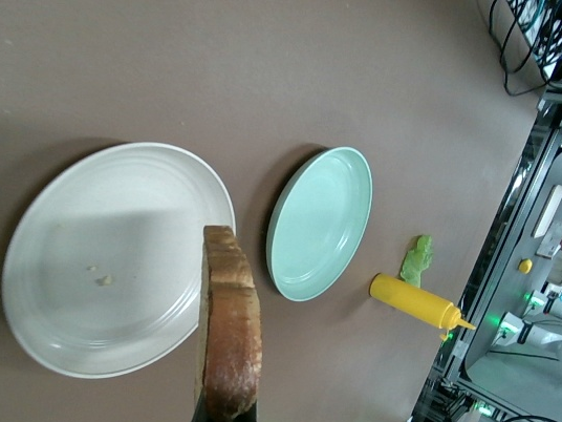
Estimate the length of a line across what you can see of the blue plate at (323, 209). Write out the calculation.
Actual size ≈ 19.6 cm
Edge pixels: (288, 297), (348, 147)
Size in the image = √((348 − 288)² + (297 − 147)²) = 162 px
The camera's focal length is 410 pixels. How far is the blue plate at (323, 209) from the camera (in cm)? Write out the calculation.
Distance from the camera = focal length × actual size / size in the image = 410 × 19.6 / 162 = 49.6 cm
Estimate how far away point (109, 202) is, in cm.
30.6
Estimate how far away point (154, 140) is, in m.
0.323
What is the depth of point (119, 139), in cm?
30.1
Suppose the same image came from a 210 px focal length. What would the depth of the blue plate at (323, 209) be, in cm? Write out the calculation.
Distance from the camera = focal length × actual size / size in the image = 210 × 19.6 / 162 = 25.4 cm
